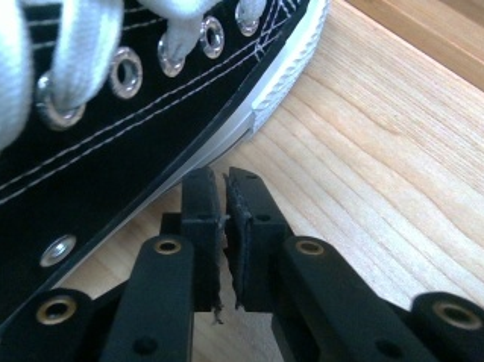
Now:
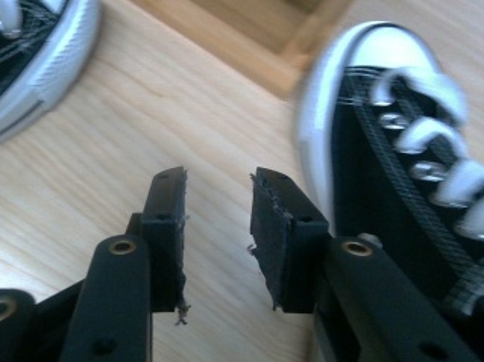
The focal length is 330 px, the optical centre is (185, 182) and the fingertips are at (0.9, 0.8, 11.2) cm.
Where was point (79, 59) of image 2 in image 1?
[299, 74]
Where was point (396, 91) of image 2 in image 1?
out of view
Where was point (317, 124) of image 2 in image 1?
out of view
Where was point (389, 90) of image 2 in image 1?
out of view
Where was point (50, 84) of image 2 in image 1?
[270, 107]
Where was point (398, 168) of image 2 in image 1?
out of view
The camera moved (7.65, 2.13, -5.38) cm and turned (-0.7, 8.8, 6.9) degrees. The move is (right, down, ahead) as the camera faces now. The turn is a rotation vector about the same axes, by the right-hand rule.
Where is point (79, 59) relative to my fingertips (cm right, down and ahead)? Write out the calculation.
In image 1: (299, 74)
Lens distortion: small
With the camera's turn undone = (299, 74) rotated by (0.7, -8.8, -6.9) degrees = (232, 64)
Shift in x = 232 - 79 = 153 px
Pixels from centre = 232 - 185 = 47 px
Depth = (focal length * move right - pixels from centre * move ahead) / shift = (330 * 7.65 - 47 * (-5.38)) / 153 = (2524.5 - (-252.86)) / 153 = 2777.36 / 153 = 18.2 cm
Right of the camera = (x - centre x) * depth / focal length = (79 - 185) * 18.2 / 330 = -5.8 cm
Down from the camera = (y - centre y) * depth / focal length = (59 - 182) * 18.2 / 330 = -6.8 cm
Offset = (right, down, depth) - fingertips = (-5.8, -6.8, 18.2) - (0.9, 0.8, 11.2) = (-6.7, -7.6, 7.0) cm
Between the fingers? no
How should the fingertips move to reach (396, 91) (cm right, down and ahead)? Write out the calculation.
In image 1: out of view, so can't triangulate
Estimated depth: about 18.8 cm
Right of the camera: about 12.2 cm
Down from the camera: about -5.2 cm
Offset = (right, down, depth) - fingertips = (12.2, -5.2, 18.8) - (0.9, 0.8, 11.2) = (11.3, -6.0, 7.6) cm
Between the fingers? no
